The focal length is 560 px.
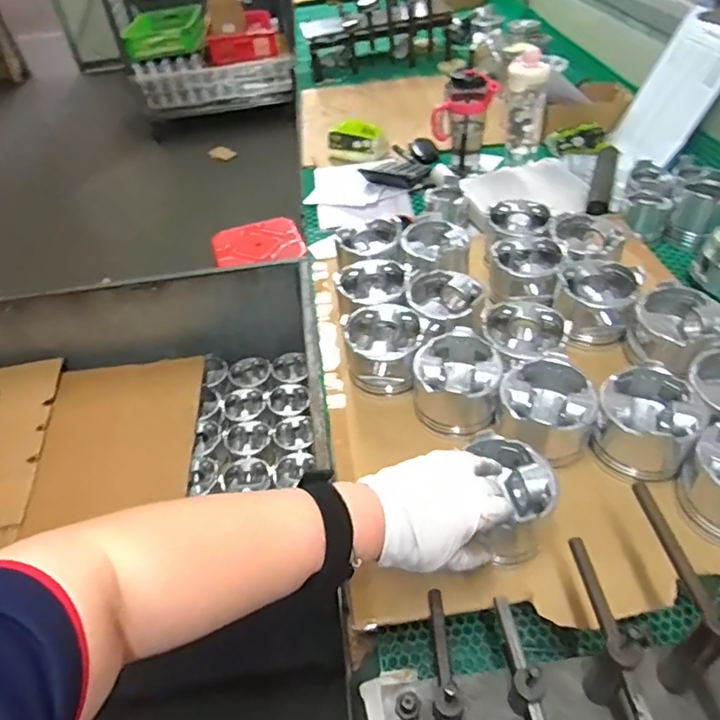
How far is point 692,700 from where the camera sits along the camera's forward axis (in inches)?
17.32

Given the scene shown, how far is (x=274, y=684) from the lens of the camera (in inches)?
44.15

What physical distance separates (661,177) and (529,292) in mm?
561

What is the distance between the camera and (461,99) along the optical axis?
131.1cm

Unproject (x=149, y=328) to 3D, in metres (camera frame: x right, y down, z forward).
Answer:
(-0.536, -0.080, 1.420)

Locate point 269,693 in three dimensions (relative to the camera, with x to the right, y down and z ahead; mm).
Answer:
(-182, 668, 1117)

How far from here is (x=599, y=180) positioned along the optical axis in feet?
4.250

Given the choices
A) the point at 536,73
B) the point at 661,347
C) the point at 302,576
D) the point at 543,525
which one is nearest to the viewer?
the point at 302,576

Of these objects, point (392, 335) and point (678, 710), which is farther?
point (392, 335)

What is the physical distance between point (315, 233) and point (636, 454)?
0.827 metres

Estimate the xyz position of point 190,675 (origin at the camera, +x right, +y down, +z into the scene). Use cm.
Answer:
(-34.9, 64.7, 114.5)

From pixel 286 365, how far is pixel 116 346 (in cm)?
43.8

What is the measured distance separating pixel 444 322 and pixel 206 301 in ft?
2.811

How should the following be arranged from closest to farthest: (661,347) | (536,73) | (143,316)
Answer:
(661,347), (536,73), (143,316)

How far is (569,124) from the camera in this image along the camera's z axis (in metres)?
1.431

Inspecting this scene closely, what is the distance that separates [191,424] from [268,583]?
94.7 centimetres

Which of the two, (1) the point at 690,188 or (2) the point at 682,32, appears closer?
(1) the point at 690,188

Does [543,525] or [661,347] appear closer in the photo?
[543,525]

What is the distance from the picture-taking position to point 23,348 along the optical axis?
140.3 cm

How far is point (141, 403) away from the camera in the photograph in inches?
51.36

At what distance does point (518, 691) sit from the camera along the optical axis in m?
0.420

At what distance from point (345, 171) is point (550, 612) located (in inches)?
43.60

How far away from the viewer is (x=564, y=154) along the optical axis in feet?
4.535
